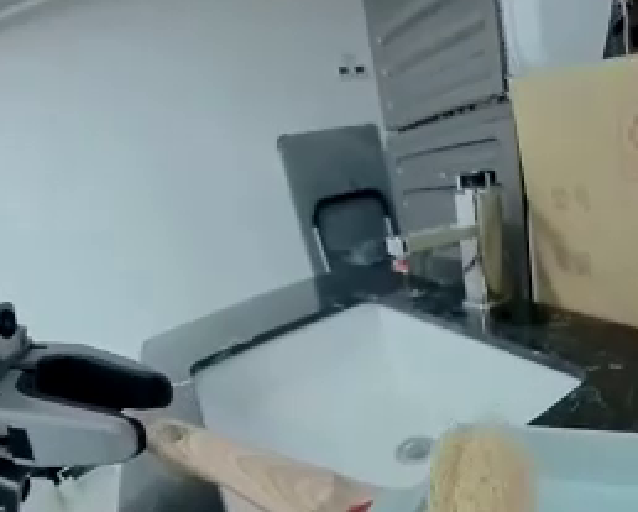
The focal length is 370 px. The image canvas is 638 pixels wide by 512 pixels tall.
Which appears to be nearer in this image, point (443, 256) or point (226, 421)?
point (226, 421)

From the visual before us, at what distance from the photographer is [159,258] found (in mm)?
2328

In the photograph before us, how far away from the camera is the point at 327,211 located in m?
2.49

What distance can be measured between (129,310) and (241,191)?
36.56 inches

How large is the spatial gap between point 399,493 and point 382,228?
8.244ft

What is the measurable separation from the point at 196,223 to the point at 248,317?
179.4 centimetres

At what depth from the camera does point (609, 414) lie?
0.19 m

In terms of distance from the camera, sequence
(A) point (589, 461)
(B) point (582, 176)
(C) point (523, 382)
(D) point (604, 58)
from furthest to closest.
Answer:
(D) point (604, 58) > (B) point (582, 176) > (C) point (523, 382) > (A) point (589, 461)

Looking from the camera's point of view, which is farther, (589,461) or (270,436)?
(270,436)

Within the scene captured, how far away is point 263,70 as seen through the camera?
2.49m

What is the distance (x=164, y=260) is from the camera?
2334mm

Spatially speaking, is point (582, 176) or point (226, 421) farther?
point (226, 421)

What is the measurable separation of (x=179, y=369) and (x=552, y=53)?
2.888 ft

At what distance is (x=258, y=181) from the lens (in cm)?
250.3

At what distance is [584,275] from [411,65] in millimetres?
803

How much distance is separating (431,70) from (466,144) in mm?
217

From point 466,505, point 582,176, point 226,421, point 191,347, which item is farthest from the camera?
point 191,347

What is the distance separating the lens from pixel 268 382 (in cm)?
48.5

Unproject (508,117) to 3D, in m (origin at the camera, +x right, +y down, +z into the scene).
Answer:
(0.351, -0.301, 0.710)

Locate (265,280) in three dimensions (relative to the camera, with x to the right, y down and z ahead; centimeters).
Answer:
(-33.8, 15.0, 254.0)

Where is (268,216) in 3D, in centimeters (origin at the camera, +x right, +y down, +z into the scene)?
(-31.3, -24.5, 253.1)

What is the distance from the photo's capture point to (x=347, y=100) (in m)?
2.69

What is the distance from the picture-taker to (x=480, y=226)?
0.43 metres
